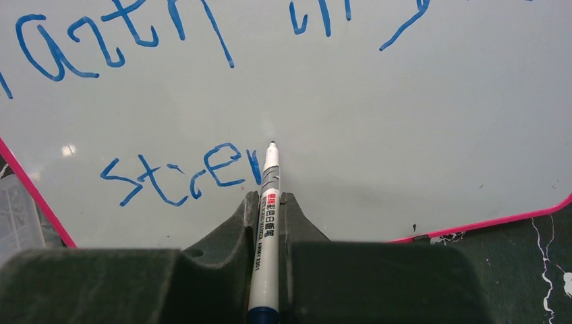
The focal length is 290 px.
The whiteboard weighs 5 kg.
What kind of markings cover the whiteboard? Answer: Blue handwriting
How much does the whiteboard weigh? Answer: 5 kg
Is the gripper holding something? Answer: Yes
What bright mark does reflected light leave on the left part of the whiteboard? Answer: A small white glare spot
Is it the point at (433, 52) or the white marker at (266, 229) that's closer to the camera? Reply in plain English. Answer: It looks like the white marker at (266, 229) is nearer.
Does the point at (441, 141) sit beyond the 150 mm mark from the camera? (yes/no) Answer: yes
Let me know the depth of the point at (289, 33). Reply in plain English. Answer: It's about 171 mm away.
